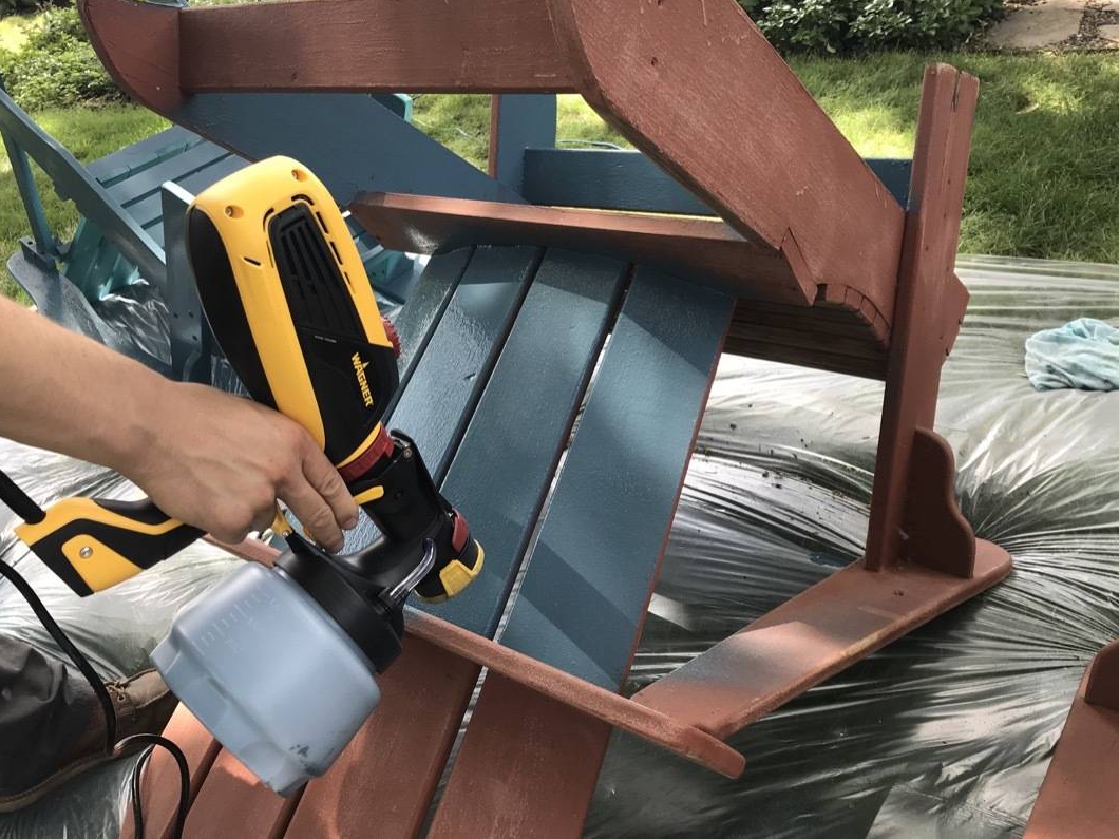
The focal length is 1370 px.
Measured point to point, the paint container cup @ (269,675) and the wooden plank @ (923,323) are 65.9 centimeters apart.
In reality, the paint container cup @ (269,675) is 12.5 centimeters wide.
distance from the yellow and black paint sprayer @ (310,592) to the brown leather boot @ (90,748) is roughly 55.8 centimeters
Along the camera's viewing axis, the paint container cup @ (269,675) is 81.3 centimeters out.
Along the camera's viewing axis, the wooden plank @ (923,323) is 118.4 centimeters out.
